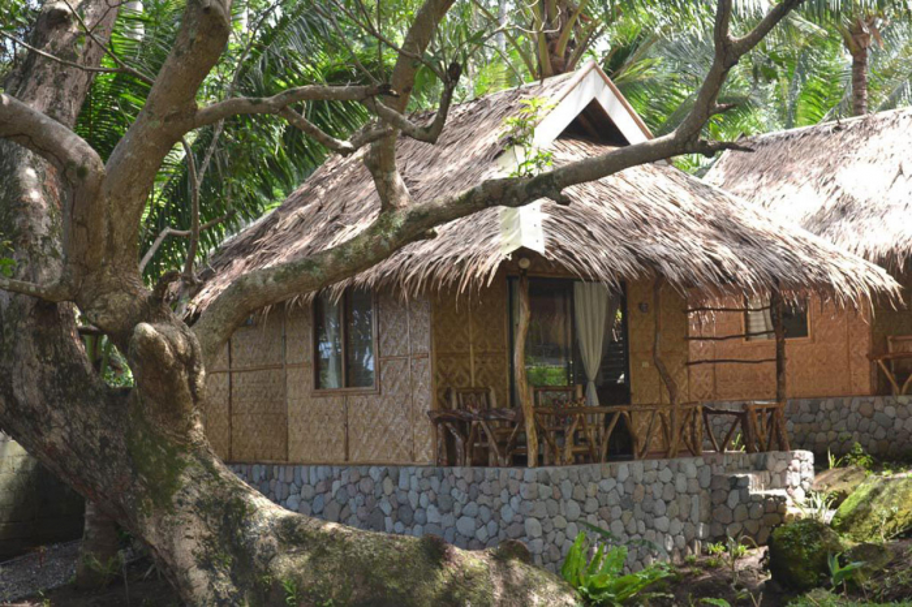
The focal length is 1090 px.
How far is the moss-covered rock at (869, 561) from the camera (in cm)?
845.3
